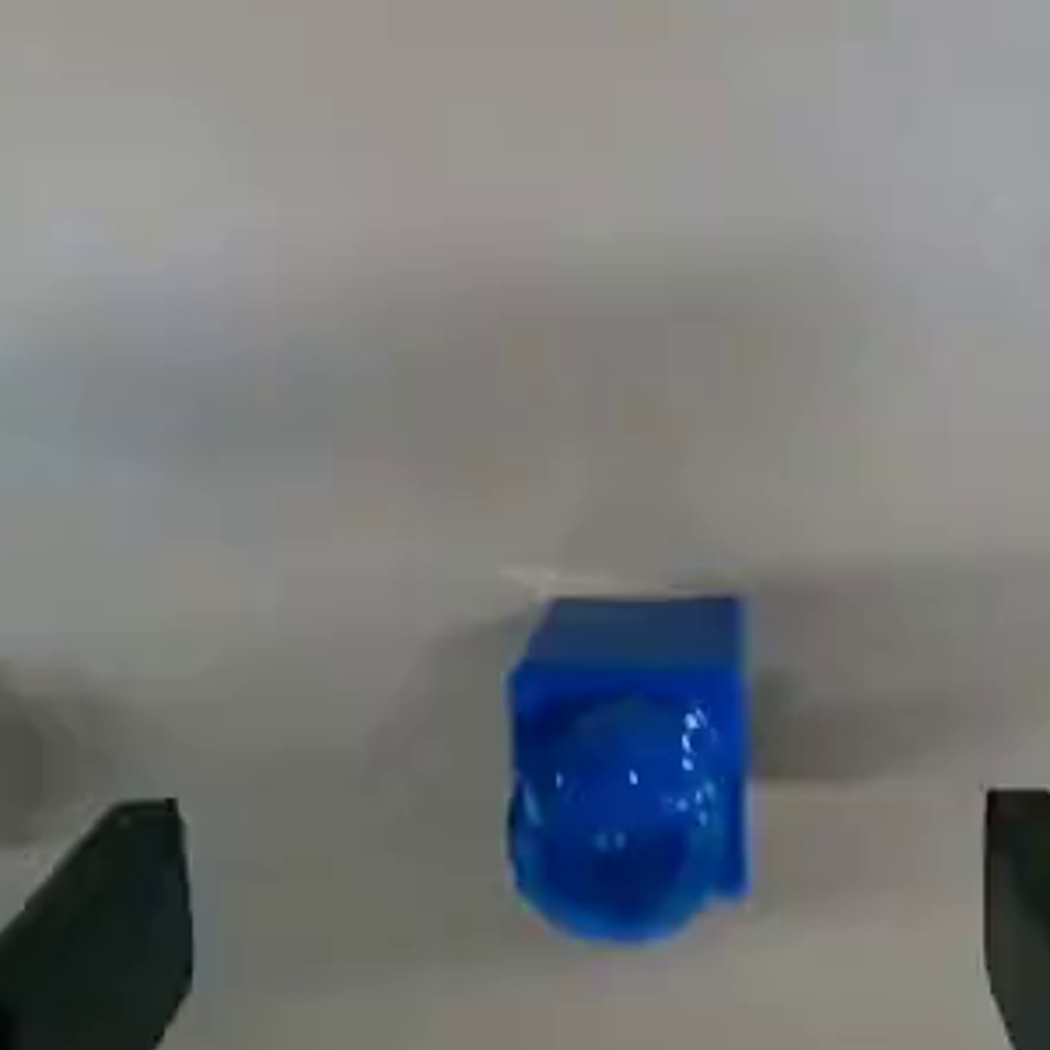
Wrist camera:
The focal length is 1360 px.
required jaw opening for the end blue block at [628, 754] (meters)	0.032
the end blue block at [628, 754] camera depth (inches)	7.0
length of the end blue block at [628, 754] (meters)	0.051
